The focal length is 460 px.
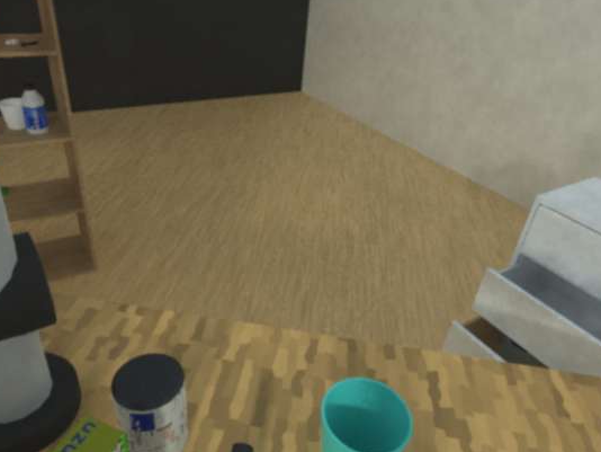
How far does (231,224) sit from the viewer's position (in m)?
2.09

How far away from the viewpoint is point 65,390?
21.49 inches

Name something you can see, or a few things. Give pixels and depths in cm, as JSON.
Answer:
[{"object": "can", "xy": [151, 409], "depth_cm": 45.6}, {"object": "cup", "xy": [362, 430], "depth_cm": 53.3}]

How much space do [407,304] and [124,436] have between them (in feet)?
4.84

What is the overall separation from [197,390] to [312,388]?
0.500 ft

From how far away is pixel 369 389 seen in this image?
50.8 cm

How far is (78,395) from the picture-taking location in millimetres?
557

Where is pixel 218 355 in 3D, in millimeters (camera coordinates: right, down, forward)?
(-116, 184, 658)

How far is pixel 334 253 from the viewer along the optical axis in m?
1.98

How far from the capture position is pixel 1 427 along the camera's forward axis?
0.50 m

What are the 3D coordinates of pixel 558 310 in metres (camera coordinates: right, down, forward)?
(0.622, 0.203, 1.126)

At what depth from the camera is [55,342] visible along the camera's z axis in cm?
65.0

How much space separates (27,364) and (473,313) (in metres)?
1.56

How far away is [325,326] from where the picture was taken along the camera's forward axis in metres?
1.60
